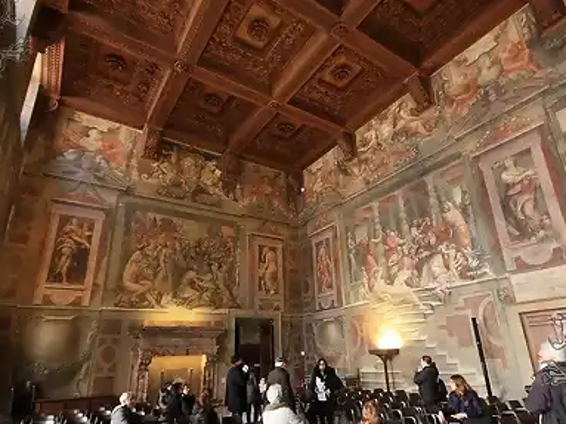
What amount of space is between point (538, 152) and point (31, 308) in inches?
511

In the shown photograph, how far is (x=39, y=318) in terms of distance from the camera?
10.2 metres

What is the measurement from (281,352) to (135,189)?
766 cm

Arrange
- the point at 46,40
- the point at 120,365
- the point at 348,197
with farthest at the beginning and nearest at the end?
1. the point at 348,197
2. the point at 120,365
3. the point at 46,40

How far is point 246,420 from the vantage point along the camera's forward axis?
28.3 ft

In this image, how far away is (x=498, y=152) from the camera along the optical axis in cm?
884

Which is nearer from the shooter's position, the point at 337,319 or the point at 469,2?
the point at 469,2

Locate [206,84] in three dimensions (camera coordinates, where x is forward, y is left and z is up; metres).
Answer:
(12.09, 2.40, 3.99)

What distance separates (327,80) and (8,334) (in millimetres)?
11410

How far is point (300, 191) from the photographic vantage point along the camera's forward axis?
1615 cm

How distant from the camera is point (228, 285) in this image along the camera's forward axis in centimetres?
1349

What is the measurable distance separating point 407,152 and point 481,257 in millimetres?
3954

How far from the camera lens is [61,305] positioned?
10647 mm

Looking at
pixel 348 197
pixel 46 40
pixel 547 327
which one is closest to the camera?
pixel 547 327

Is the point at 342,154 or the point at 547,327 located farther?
the point at 342,154

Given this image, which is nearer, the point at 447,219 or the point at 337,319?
the point at 447,219

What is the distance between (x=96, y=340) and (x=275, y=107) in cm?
878

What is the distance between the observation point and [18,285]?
10.2 meters

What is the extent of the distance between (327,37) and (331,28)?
0.41m

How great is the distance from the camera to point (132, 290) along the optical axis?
11.8 m

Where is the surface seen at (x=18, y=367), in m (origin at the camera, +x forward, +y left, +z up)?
(9.59, 6.70, -3.96)

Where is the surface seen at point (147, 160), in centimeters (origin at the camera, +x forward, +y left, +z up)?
(1342, 475, 179)

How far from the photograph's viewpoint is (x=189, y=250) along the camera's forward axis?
13.1 metres
